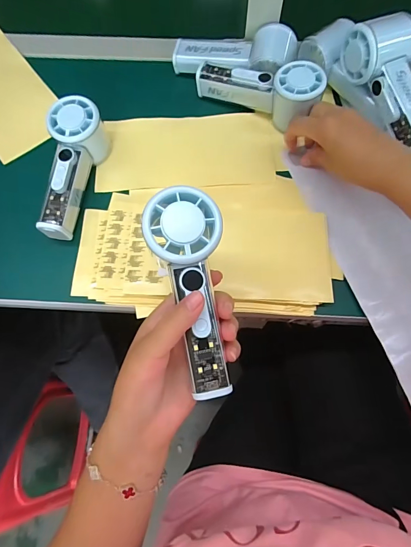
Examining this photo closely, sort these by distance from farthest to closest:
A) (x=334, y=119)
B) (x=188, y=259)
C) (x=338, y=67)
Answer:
(x=338, y=67), (x=334, y=119), (x=188, y=259)

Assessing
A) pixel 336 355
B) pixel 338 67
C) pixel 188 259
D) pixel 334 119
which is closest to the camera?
pixel 188 259

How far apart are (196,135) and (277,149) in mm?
104

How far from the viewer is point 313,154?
39.8cm

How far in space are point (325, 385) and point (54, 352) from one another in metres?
0.463

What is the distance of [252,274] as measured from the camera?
1.228ft

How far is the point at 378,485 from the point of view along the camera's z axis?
418mm

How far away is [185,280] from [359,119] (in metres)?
0.242

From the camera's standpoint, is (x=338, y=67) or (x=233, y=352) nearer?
(x=233, y=352)

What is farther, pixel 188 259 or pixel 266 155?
pixel 266 155

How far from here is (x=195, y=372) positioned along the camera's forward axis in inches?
9.64

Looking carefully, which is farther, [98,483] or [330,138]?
[330,138]

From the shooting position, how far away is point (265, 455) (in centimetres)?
48.9

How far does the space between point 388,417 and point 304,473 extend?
0.447ft

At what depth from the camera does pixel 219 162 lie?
0.423 m

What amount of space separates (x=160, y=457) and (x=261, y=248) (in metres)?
0.233

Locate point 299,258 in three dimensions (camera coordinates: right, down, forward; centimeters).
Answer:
(10.3, -1.6, 37.3)

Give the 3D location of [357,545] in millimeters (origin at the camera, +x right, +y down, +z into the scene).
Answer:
(99, 179, 222)

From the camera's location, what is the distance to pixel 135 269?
1.182ft

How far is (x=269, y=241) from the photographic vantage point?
38.7 cm

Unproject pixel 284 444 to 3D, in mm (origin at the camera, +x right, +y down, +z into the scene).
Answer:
(113, 244, 483)

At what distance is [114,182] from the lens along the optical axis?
0.412 m

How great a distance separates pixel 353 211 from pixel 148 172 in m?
0.249
